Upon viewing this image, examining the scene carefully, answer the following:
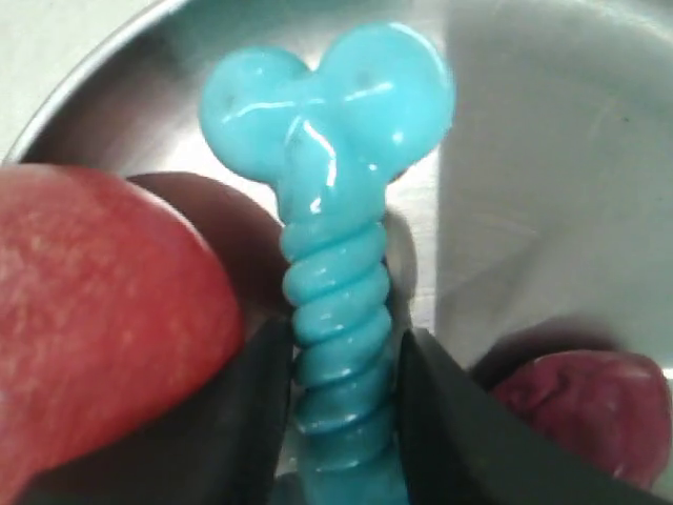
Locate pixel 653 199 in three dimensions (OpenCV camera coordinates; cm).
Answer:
(8.2, -0.8, 13.5)

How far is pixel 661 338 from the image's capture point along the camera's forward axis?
0.464 ft

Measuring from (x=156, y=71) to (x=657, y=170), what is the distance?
128mm

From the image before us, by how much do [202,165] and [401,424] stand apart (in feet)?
0.26

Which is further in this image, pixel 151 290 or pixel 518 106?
pixel 518 106

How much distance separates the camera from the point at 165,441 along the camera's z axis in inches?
2.61

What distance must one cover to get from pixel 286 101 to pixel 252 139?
0.035 ft

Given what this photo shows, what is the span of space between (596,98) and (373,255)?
7.0cm

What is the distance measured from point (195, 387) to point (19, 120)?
0.315ft

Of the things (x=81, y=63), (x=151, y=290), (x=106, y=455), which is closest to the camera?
(x=106, y=455)

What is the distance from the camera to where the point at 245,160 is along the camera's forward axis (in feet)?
0.37

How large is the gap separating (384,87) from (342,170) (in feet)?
0.06

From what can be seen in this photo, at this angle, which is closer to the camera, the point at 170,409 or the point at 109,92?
the point at 170,409

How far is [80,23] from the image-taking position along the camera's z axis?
133mm

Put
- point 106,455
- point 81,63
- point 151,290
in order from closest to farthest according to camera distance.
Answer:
point 106,455, point 151,290, point 81,63

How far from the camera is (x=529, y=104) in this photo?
0.13 metres

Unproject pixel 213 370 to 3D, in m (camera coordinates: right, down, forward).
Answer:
(-0.020, 0.023, 0.088)

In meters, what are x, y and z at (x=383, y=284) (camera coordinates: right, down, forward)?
(0.011, 0.012, 0.114)

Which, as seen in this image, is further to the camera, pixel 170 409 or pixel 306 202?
pixel 306 202

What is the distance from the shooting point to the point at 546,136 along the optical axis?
133 millimetres

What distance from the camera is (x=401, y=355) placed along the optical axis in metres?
0.11

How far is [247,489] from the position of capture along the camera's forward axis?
7.0cm

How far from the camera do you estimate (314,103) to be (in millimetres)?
108
